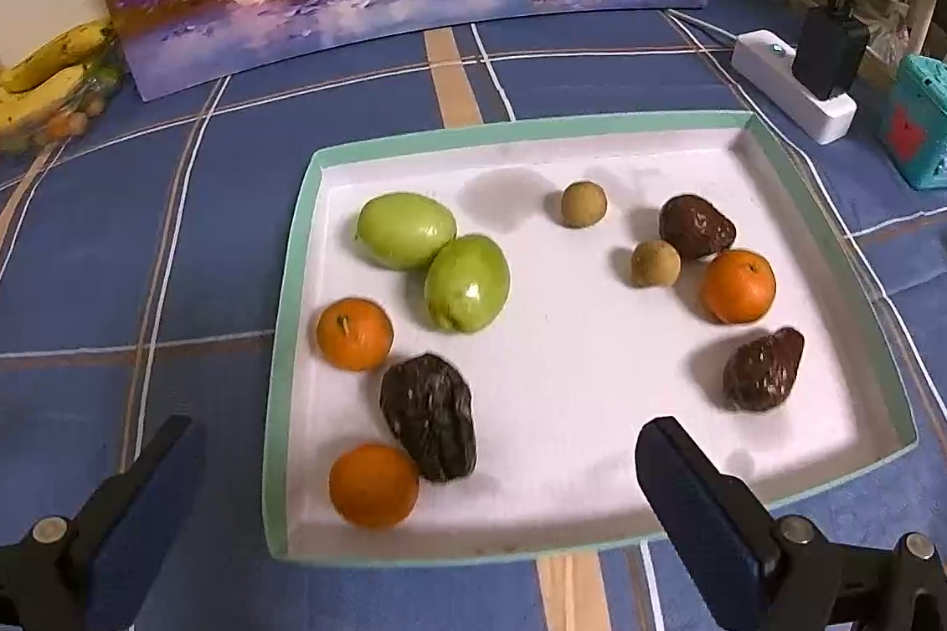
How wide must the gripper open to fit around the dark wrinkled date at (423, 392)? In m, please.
It's about 0.033 m across.
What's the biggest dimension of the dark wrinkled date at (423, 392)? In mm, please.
Around 52 mm long.
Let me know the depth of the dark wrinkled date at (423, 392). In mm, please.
It's about 202 mm away.
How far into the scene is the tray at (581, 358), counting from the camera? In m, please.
0.230 m.
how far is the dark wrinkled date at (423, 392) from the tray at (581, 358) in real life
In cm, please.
Around 8.0 cm, point to point.
